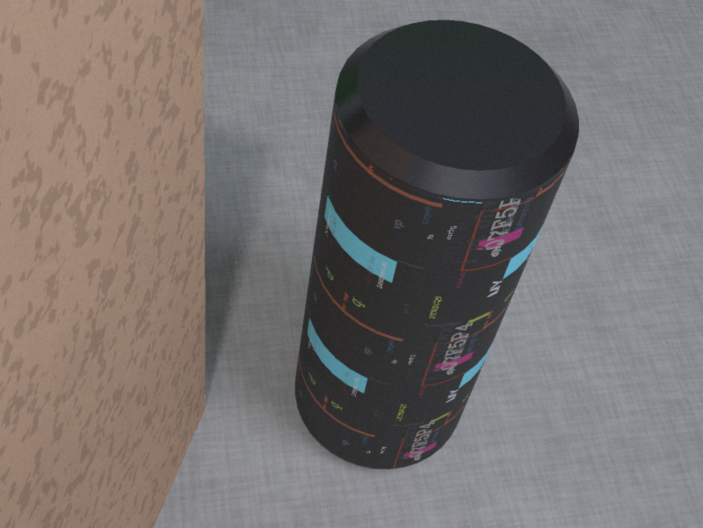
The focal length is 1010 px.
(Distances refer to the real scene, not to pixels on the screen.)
range the point at 229,341 to the point at 315,386 = 52 millimeters
camera-nearest of the can at 423,231 and the point at 209,309 = the can at 423,231
far object the point at 315,386 vs the point at 567,335 = the point at 567,335
the point at 358,448 depth (from camera) = 293 millimeters
nearer to lens (the point at 229,341 / the point at 175,261) = the point at 175,261
the point at 474,235 z-depth = 211 millimeters
